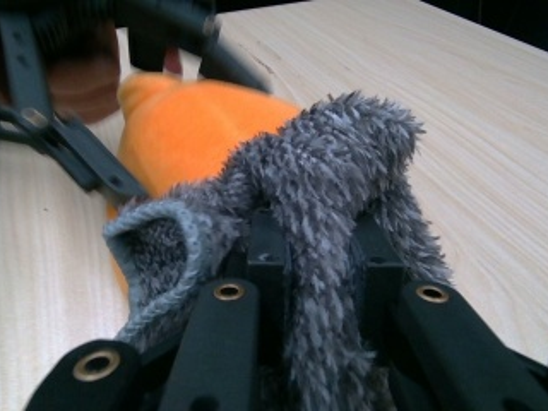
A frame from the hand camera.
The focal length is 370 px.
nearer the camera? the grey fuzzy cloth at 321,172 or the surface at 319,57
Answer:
The grey fuzzy cloth at 321,172, by the look of it.
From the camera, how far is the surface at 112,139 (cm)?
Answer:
30.5 centimetres from the camera.
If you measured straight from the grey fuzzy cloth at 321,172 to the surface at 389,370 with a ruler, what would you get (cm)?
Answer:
Somewhere around 4.2 centimetres.
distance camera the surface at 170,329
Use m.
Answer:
Roughly 0.086 metres from the viewpoint.
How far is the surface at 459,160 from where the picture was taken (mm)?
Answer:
Approximately 296 millimetres.
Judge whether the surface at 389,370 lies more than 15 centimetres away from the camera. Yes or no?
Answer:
No
